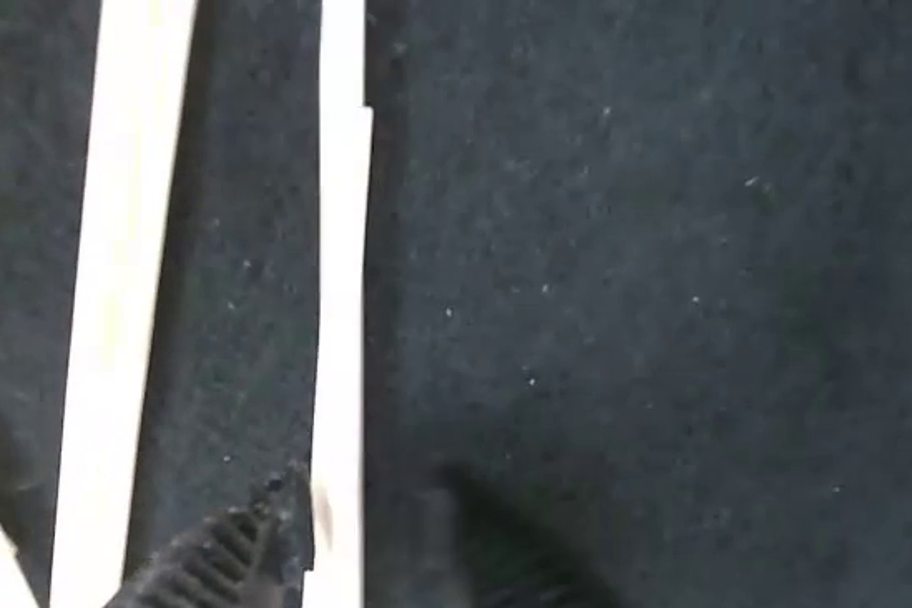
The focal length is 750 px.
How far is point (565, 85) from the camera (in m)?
0.111
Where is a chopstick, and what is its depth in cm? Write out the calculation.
Pixel: (145, 34)
Endpoints: (73, 313), (151, 322)
Size in pixels = sqrt((151 - 73)^2 + (322 - 313)^2) = 79 px
True size: about 1.2 cm
Distance = focal length * true size / size in pixels = 750 * 1.2 / 79 = 11.4 cm
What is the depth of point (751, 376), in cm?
13.0
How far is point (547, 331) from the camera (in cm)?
12.5
